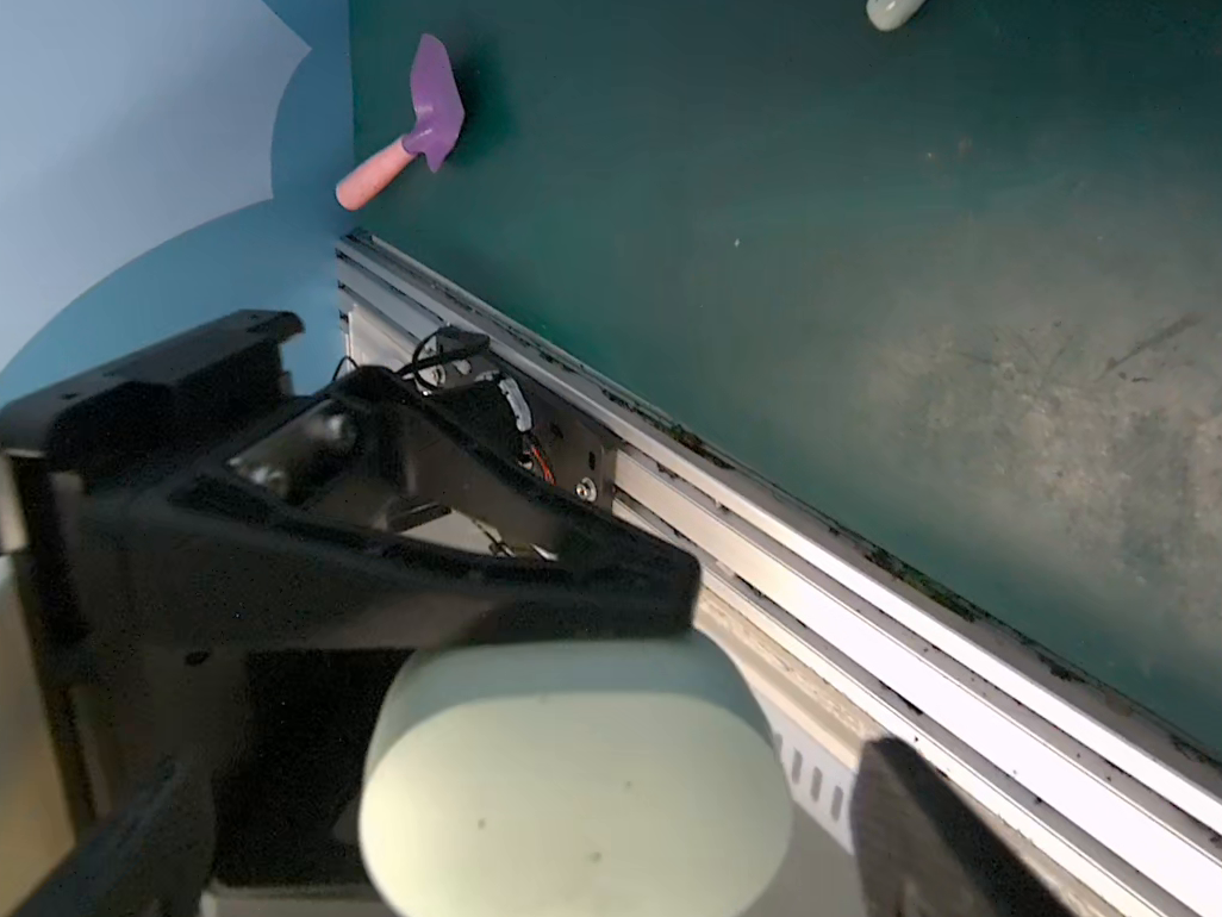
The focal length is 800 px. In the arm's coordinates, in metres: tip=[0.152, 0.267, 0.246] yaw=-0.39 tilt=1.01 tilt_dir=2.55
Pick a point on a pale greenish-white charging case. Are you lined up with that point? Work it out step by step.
Pale greenish-white charging case: at (571, 788)
Going straight down, the gripper lands at: (634, 756)
Offset right in the image ≈ -0.004 m
Offset up in the image ≈ -0.005 m
Image right, in the arm's axes = (cos(yaw), sin(yaw)) = (cos(-0.39), sin(-0.39)) = (0.925, -0.380)
Image up, in the arm's axes = (-sin(yaw), cos(yaw)) = (0.380, 0.925)
Move = offset right × image right + offset up × image up = -0.004 × (0.925, -0.380) + (-0.005) × (0.380, 0.925) = (-0.006, -0.003) m
Goal = tip + move = (0.152, 0.267) + (-0.006, -0.003) = (0.146, 0.264) m
Length of the move = √((-0.006)² + (-0.003)²) = 0.007 m
Lined up (within 0.02 m)? 0.007 < 0.02, so yes
